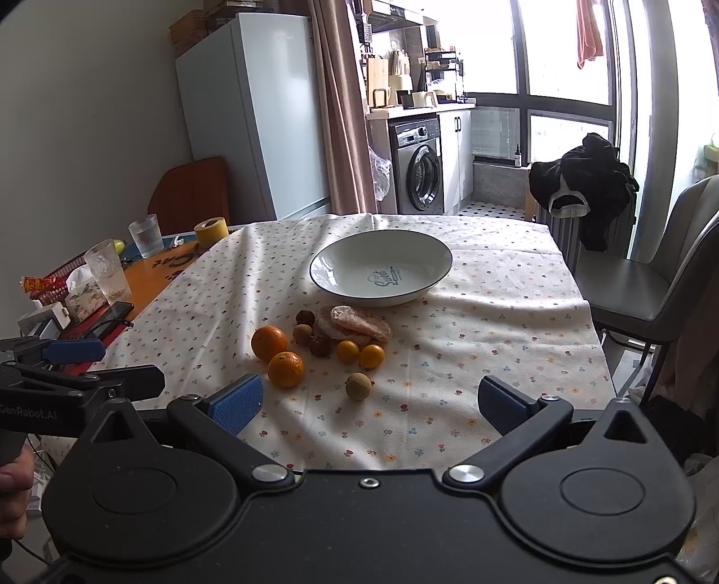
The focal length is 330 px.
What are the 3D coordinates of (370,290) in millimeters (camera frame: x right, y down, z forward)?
(2, -8, 477)

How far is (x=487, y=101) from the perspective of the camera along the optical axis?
244.9 centimetres

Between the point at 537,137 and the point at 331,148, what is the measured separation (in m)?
2.05

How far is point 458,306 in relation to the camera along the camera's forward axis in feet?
1.41

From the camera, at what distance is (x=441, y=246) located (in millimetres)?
499

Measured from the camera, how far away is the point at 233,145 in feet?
3.78

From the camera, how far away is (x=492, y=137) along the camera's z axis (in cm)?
263.7

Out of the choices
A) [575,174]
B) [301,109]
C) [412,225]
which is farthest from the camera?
[301,109]

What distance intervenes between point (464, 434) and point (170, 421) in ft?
0.85

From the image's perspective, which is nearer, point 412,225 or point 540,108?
point 412,225

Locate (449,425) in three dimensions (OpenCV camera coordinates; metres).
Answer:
(0.073, 0.117, 0.284)

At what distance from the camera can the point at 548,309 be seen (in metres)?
0.39

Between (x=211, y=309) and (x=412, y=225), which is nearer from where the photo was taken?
(x=211, y=309)

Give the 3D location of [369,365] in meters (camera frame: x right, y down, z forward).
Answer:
(0.000, 0.073, 0.351)

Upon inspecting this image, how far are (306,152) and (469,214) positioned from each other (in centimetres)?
169.9

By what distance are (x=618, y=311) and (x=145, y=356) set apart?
1165 mm

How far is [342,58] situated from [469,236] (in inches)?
45.38

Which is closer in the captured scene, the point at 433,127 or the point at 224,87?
the point at 224,87

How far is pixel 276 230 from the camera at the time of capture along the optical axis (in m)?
0.75

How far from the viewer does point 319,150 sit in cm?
134.6

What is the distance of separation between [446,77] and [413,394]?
3.01 meters

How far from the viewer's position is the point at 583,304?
1.230 feet

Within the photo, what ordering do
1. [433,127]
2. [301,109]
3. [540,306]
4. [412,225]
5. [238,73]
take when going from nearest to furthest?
[540,306]
[412,225]
[238,73]
[301,109]
[433,127]
